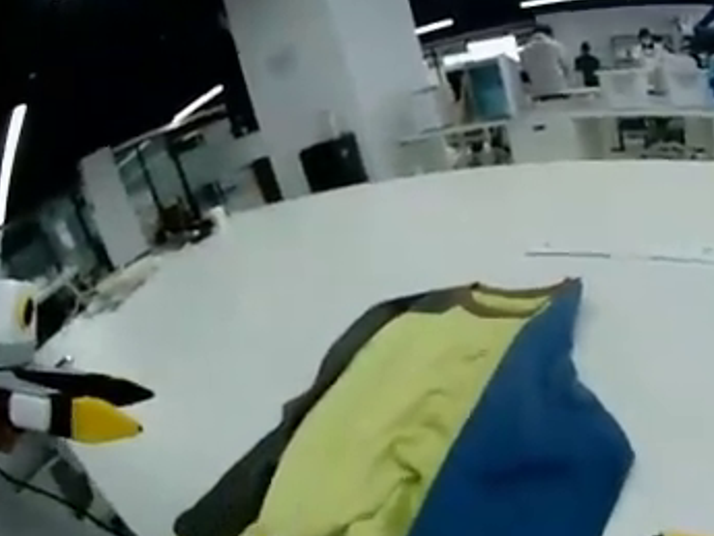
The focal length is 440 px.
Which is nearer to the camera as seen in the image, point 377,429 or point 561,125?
point 377,429

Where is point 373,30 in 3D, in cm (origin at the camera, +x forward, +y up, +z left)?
(299.0, 181.0, -2.1)

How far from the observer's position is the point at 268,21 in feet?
9.967

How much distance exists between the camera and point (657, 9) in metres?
4.255

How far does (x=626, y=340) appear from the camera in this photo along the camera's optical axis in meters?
0.349

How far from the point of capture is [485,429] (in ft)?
0.895

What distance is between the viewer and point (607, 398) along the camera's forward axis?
0.295 m

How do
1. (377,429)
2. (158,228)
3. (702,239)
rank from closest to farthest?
(377,429)
(702,239)
(158,228)

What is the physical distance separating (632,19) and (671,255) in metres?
6.326

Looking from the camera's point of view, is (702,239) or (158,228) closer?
(702,239)

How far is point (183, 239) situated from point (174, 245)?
15.2 centimetres

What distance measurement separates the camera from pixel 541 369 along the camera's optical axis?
1.036 ft

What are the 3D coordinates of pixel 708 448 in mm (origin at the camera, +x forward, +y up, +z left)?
(209, -116, -237)

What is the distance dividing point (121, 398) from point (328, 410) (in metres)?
0.196

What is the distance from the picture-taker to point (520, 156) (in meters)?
2.356

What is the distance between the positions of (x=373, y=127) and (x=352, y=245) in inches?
91.57

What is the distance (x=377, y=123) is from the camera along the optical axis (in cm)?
302.7
